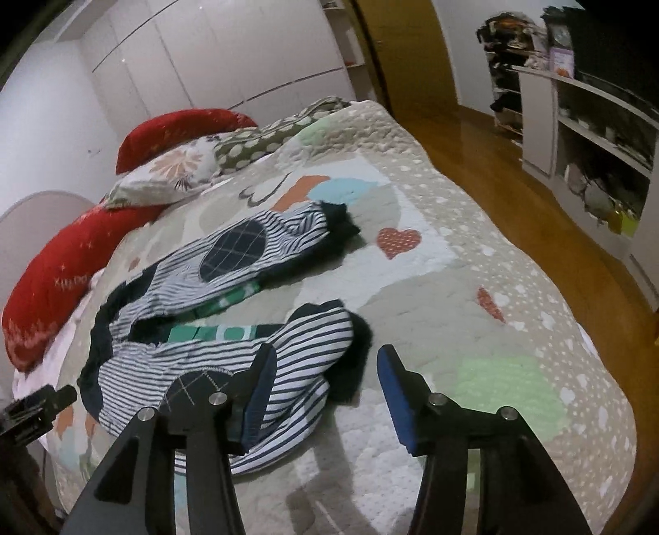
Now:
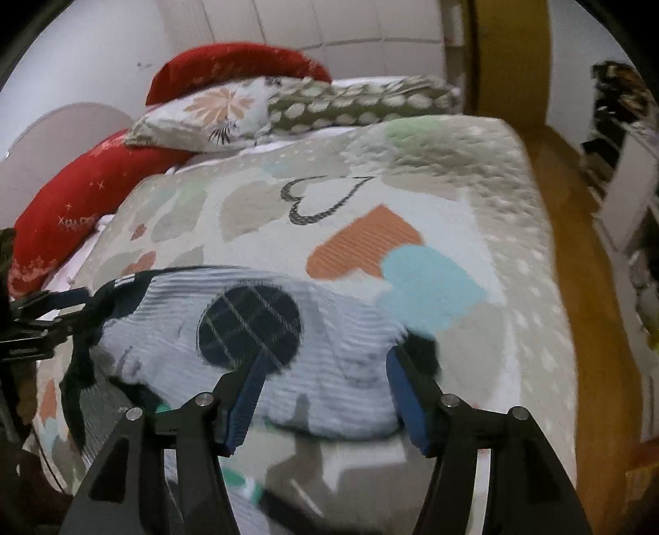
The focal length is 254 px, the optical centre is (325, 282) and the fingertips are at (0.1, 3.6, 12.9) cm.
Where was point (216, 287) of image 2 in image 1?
[207, 245]
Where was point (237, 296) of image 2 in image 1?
[222, 241]
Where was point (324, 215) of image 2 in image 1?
[270, 195]
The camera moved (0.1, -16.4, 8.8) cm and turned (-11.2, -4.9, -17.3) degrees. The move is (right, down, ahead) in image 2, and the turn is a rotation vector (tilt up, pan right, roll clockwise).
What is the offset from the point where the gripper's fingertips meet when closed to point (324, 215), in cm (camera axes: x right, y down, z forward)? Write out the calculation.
In image 1: (270, 195)
Lens distortion: too large to triangulate
Depth by eye ≈ 28.6 cm
Right of the camera ≈ -0.1 cm
Down from the camera ≈ -7.9 cm
Offset = (right, down, depth) - fingertips = (-0.1, -7.9, 28.6) - (0.1, 3.6, 12.9) = (-0.2, -11.5, 15.7) cm
Between the fingers? no
